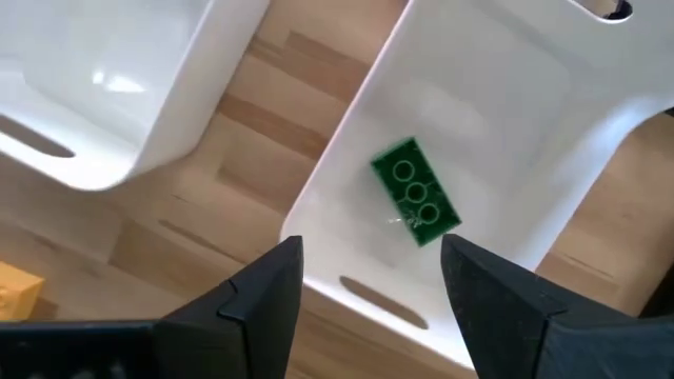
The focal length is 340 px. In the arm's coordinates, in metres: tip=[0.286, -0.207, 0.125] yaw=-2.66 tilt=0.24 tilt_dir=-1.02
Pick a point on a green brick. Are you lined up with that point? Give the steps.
Green brick: at (415, 192)
Spot straight below the gripper: (361, 193)
Gap right in the image ≈ 0.035 m
Gap up in the image ≈ 0.004 m
Image right, in the arm's axes = (cos(yaw), sin(yaw)) = (cos(-2.66), sin(-2.66)) = (-0.886, -0.463)
Image up, in the arm's axes = (-sin(yaw), cos(yaw)) = (0.463, -0.886)
Move = gap right · image right + gap up · image up = 0.035 · (-0.886, -0.463) + 0.004 · (0.463, -0.886) = (-0.029, -0.020) m
New position = tip + move = (0.286, -0.207) + (-0.029, -0.020) = (0.257, -0.227) m
Length of the move = √((-0.029)² + (-0.020)²) = 0.035 m
Lined up (within 0.02 m)? 0.035 ≥ 0.02, so no
